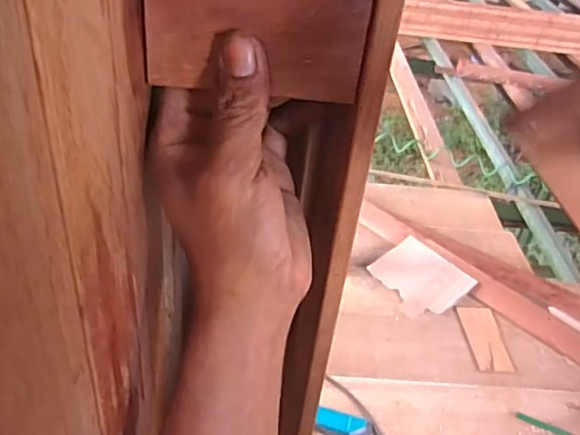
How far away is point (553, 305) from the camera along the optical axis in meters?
1.29

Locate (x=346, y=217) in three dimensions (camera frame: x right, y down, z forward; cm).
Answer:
(3.0, 0.0, 30.0)

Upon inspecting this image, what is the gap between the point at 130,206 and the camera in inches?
10.41

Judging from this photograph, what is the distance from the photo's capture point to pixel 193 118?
268mm

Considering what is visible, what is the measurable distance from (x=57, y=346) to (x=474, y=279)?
1.27m

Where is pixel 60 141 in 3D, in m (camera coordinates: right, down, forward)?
(-0.068, -0.023, 0.168)

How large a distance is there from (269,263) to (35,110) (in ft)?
0.44

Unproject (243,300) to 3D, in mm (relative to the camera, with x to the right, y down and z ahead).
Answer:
(-22, 39, 263)

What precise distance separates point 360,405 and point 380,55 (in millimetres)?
923

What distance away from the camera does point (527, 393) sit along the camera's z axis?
1.12 m

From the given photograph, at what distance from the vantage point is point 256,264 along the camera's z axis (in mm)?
256

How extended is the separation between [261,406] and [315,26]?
18.3cm

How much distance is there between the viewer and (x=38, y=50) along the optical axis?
0.15 metres

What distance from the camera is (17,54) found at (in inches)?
5.36

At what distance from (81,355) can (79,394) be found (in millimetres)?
15

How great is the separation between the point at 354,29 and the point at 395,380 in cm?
99.0

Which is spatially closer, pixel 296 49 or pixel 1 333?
pixel 1 333

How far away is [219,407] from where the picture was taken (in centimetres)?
27.1

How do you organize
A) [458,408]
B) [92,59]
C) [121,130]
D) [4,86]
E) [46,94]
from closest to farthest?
[4,86] → [46,94] → [92,59] → [121,130] → [458,408]

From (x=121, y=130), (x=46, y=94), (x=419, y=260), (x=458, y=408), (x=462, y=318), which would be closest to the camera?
(x=46, y=94)

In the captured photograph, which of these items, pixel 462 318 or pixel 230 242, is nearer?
pixel 230 242

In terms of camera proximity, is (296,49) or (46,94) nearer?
(46,94)

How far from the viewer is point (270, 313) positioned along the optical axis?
27.4 cm
